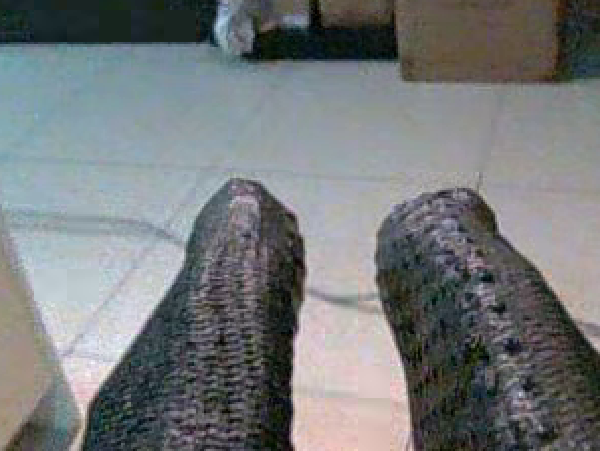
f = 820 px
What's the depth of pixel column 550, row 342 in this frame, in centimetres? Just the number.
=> 6.9
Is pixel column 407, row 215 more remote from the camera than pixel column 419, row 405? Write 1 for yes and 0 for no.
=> 1
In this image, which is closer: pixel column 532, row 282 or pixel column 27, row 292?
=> pixel column 532, row 282
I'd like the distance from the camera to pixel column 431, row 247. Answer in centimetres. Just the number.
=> 8.8
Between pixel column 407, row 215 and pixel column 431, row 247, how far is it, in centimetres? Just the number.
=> 1.4
